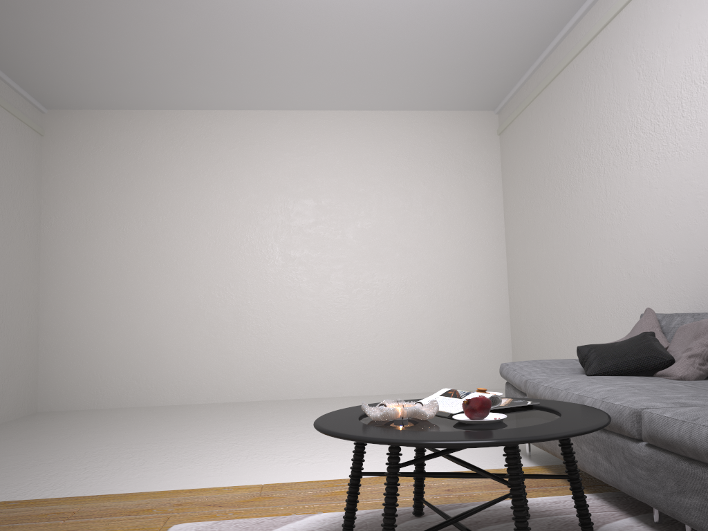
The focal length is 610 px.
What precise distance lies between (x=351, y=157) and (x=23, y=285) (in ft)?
11.9

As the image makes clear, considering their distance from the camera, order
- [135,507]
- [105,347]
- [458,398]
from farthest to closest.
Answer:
[105,347], [135,507], [458,398]

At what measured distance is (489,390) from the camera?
6746 mm

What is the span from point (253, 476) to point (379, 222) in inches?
162

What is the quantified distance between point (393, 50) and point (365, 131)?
1555mm

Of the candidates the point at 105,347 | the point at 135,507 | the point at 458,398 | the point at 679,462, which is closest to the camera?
the point at 679,462

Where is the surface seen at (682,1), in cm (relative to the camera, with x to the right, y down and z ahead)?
(181, -158, 366)

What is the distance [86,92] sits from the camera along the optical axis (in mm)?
6197

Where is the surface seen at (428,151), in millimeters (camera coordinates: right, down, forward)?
(573, -1318, 7054)

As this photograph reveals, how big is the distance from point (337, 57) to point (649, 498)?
4.65m

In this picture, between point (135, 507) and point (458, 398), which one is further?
point (135, 507)

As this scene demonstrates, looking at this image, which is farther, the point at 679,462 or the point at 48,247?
the point at 48,247

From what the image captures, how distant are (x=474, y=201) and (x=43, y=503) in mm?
5347

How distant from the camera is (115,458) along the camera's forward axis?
12.4 ft

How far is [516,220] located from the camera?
6.65 metres

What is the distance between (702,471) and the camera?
5.77 ft

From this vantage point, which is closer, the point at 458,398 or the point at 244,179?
the point at 458,398

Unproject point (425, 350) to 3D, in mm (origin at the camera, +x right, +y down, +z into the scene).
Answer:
(524, 935, 6818)

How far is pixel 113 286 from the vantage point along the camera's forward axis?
257 inches

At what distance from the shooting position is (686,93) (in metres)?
3.64

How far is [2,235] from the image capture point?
5677mm

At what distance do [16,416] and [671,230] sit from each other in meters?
5.90

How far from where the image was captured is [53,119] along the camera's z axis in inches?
261
